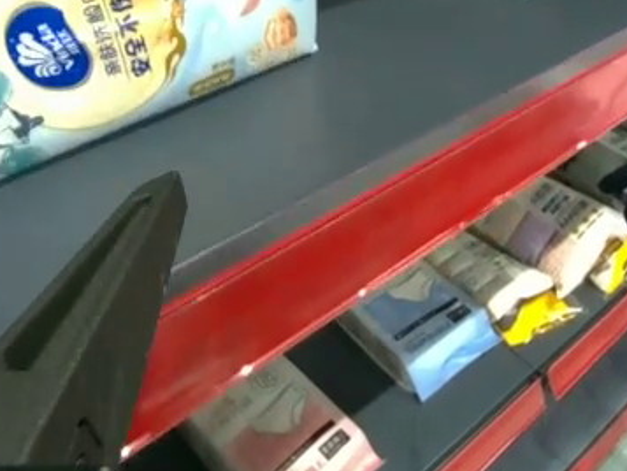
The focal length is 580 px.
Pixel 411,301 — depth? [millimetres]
650 mm
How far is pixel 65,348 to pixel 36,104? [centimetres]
17.9 cm
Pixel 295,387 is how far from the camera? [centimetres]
58.8 cm
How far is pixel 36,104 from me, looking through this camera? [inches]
9.3 in
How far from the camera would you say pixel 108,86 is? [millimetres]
249 mm
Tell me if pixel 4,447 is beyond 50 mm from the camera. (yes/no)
yes
